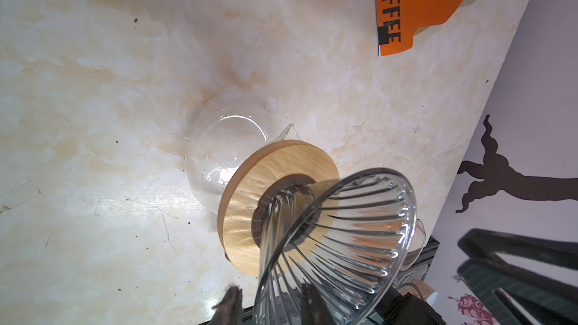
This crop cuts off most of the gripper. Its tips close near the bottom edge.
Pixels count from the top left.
Input: How far must you still advance to be level with the orange pack lettered COFFEE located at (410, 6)? Answer in a sentence.
Output: Measured along the approach axis, the fingertips are short of the orange pack lettered COFFEE by 25.0 cm.
Input: In the wrist cam, what up/down offset separates the end effector's pointing axis from the orange pack lettered COFFEE? Answer in a sentence.
Output: The up/down move of the end effector in its own frame that lines it up with the orange pack lettered COFFEE is 12.7 cm up.
Input: The orange pack lettered COFFEE: left or right of the hand? Answer in a sentence.
Output: With the gripper as reference, the orange pack lettered COFFEE sits to the right.
